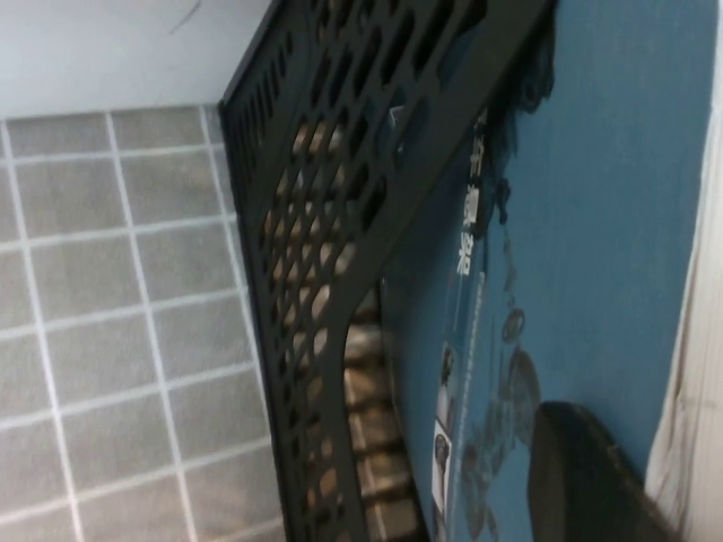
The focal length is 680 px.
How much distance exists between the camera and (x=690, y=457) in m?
0.10

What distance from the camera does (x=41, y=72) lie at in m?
0.33

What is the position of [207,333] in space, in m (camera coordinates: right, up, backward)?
(-0.083, -0.030, -0.380)

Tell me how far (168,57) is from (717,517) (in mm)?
327

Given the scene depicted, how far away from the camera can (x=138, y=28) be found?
1.033ft

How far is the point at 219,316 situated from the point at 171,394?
0.165 feet

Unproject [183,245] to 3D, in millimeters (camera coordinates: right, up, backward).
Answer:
(-98, 20, -388)

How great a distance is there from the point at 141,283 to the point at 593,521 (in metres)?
0.33

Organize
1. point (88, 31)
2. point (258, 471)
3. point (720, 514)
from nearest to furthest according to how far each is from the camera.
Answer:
1. point (720, 514)
2. point (88, 31)
3. point (258, 471)

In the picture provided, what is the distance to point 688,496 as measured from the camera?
0.326ft

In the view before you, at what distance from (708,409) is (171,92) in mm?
352

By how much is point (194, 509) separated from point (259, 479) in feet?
0.12

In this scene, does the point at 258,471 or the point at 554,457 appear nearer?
the point at 554,457

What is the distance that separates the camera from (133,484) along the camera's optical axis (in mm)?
345

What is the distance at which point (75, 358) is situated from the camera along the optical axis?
1.146 ft

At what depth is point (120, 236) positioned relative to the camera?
1.228 ft

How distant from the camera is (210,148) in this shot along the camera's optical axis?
1.342ft

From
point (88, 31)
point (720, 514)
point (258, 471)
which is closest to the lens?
point (720, 514)

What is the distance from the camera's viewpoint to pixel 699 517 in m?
0.10

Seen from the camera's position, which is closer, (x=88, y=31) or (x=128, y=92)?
(x=88, y=31)

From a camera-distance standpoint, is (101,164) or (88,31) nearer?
(88,31)

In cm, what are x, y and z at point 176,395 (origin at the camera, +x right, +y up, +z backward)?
(-9.6, -6.2, -36.5)

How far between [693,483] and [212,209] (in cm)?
33.6
